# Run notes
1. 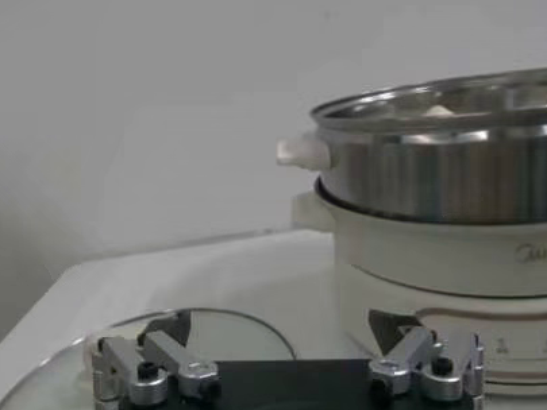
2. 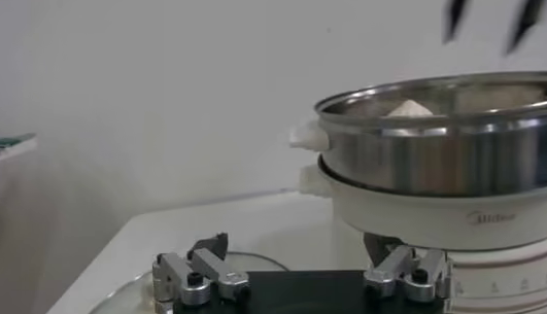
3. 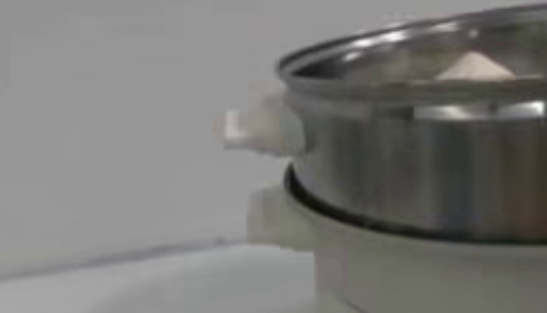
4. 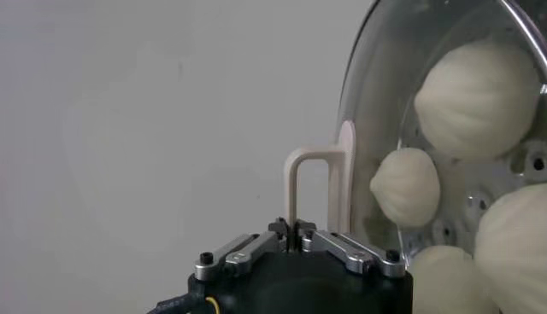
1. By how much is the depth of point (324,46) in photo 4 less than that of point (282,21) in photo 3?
220 millimeters.
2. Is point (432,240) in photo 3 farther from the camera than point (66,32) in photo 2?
No.
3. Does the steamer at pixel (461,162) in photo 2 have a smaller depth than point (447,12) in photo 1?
Yes.
